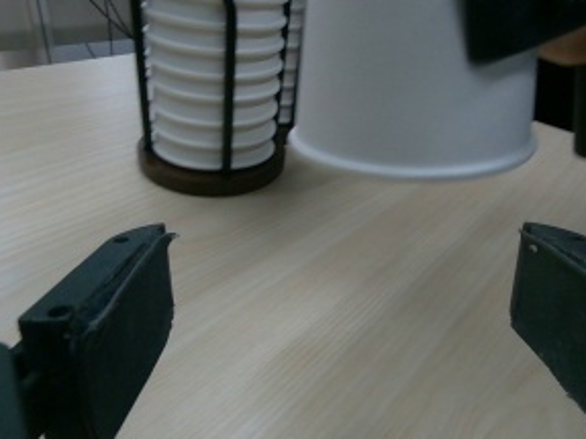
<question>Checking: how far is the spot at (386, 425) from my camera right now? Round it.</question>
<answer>approx. 17 centimeters</answer>
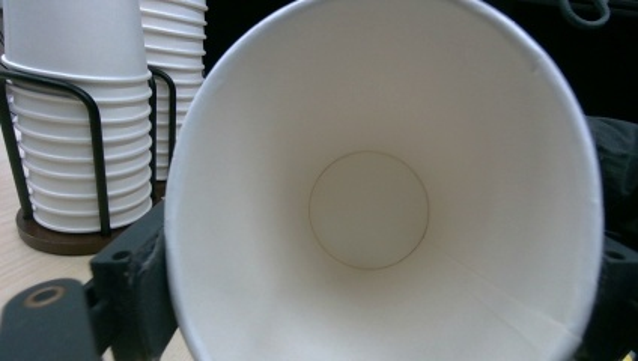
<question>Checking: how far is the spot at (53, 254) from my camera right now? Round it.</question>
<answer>approx. 24 centimeters</answer>
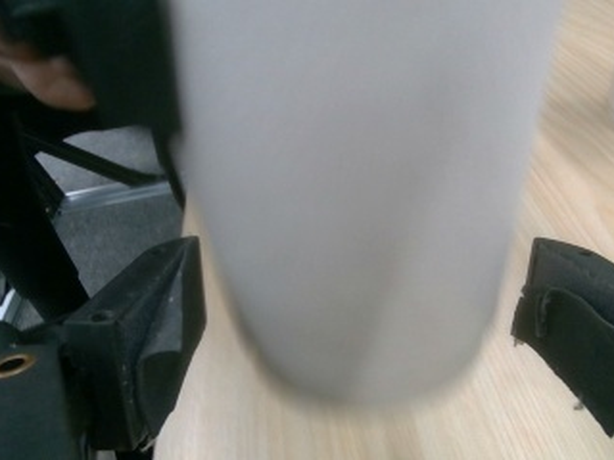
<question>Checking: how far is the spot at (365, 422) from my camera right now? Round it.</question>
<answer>approx. 17 centimeters</answer>
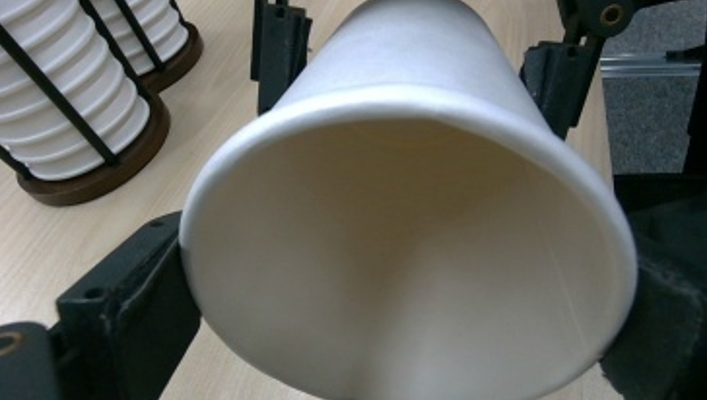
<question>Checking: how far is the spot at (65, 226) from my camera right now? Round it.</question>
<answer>approx. 25 centimeters</answer>
